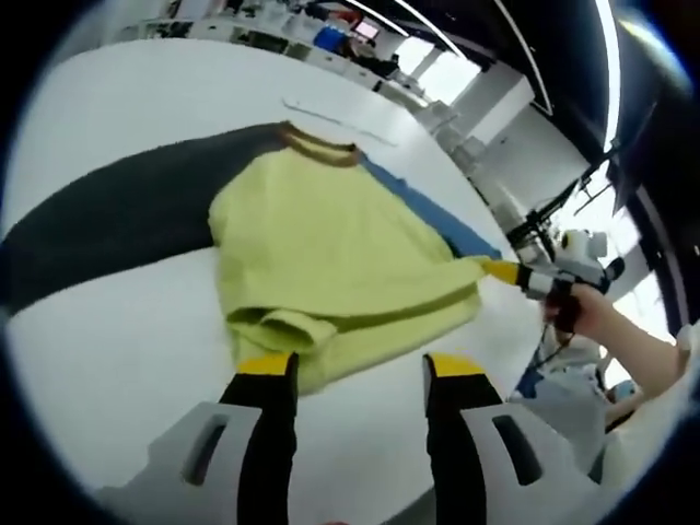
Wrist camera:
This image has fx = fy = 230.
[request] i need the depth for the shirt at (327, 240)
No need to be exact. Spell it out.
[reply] Twenty-one centimetres.
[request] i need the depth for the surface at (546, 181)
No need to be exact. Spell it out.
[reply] Three hundred twenty-two centimetres.
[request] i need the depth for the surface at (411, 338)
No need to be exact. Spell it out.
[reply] Twenty centimetres.
